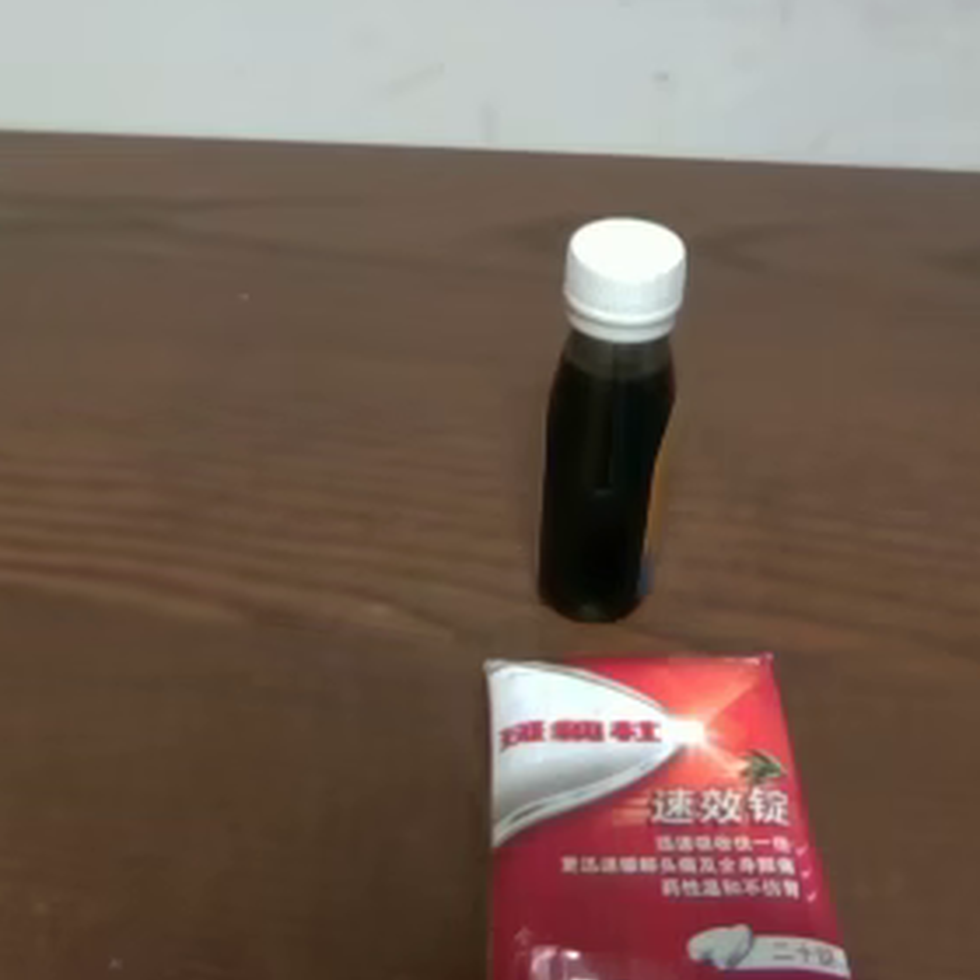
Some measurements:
Would cropping away the right half of this picture keep the red packet at pixel x=659, y=876 in view?
1: no
2: yes
Answer: 1
A scan reads the image's pixels row by row starting from the top. Which does it reach first, the white cap at pixel x=628, y=253 or the red packet at pixel x=659, y=876?
1: the red packet
2: the white cap
Answer: 2
